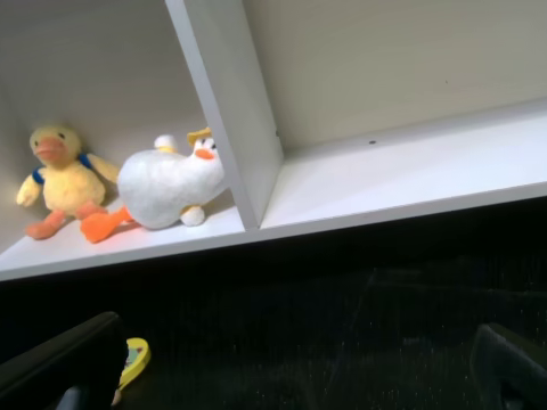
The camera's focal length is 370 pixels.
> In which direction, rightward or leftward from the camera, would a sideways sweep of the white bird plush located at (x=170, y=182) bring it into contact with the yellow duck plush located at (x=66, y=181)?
leftward
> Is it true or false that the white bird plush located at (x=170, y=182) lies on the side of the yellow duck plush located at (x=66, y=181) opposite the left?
true
